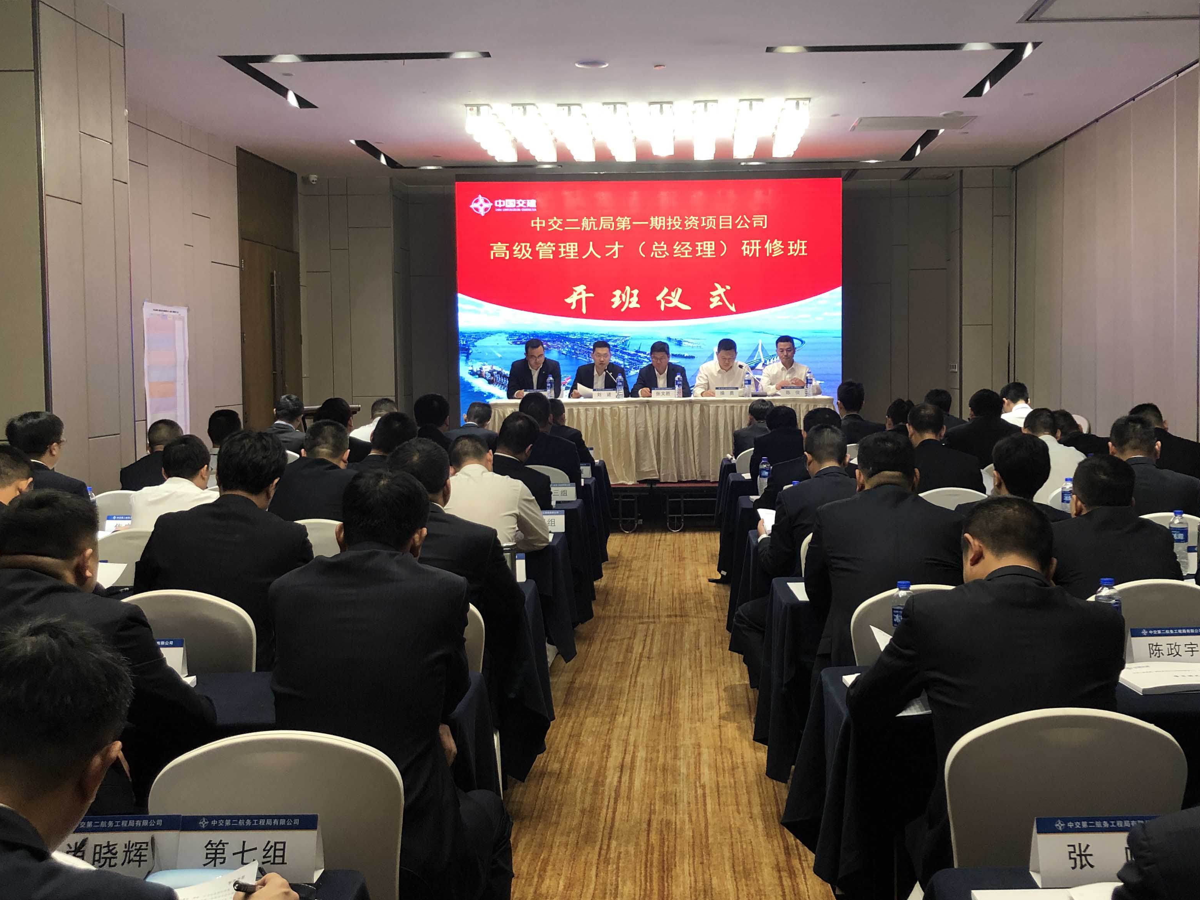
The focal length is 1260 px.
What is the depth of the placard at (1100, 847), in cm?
180.3
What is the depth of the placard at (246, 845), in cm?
184.6
